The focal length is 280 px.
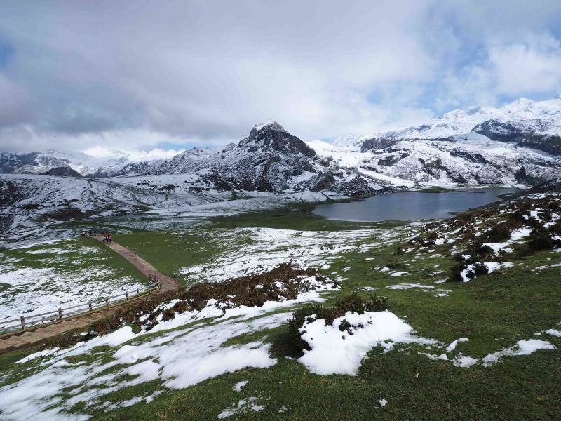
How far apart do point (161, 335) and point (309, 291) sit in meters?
9.97

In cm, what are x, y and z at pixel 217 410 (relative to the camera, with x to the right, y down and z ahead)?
(-172, 542, 755)

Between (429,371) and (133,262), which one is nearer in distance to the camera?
(429,371)

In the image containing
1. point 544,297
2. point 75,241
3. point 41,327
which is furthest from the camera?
point 75,241

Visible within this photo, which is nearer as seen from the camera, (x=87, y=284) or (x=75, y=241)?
(x=87, y=284)

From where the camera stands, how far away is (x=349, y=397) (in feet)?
23.5

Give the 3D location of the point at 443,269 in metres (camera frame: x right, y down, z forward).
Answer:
(11.25, 4.04, 19.25)

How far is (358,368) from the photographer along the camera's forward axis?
8.34m

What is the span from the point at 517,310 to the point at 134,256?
201 ft

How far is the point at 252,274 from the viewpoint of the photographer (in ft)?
103

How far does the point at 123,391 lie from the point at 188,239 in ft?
226

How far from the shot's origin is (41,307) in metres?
33.5

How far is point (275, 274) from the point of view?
2692 cm

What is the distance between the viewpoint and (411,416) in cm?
632

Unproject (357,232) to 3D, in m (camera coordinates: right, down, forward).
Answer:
(20.05, 5.72, 72.19)

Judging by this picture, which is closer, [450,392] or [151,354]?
[450,392]

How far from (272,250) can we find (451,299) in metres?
42.6

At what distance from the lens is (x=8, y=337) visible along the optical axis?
22969 mm

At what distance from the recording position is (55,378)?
1279 cm

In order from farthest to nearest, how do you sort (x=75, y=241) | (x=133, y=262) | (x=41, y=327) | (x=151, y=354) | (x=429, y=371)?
(x=75, y=241) → (x=133, y=262) → (x=41, y=327) → (x=151, y=354) → (x=429, y=371)

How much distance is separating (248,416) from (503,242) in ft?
71.3

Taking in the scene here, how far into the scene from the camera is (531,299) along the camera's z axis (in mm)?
10844

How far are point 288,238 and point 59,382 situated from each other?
59.2 m
